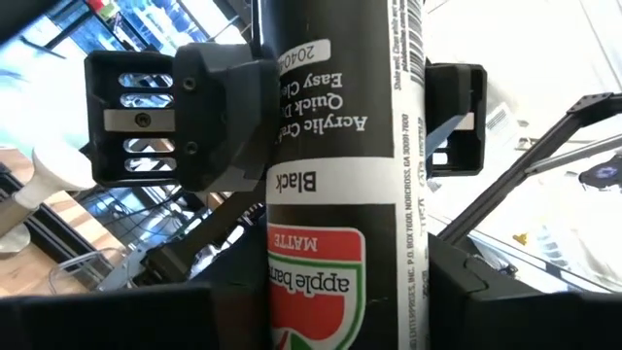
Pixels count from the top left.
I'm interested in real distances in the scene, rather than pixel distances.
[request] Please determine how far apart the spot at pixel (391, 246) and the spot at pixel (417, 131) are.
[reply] 2.7 centimetres.
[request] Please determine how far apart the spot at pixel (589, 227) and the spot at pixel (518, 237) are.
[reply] 75.3 centimetres.
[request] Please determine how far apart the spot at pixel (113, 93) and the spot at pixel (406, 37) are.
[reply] 13.0 centimetres.
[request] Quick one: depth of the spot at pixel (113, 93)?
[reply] 13.9 centimetres.
